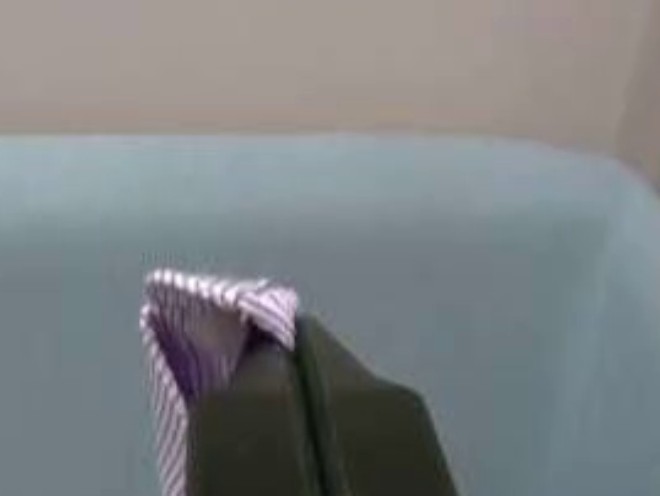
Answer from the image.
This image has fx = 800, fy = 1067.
The z-distance from the camera to the point at 403,207 is 72.3cm.
Of the two, the point at 256,477 and the point at 550,288, the one nearest the camera is the point at 256,477.
The distance between the lens and the point at 594,11 is 92.1cm.
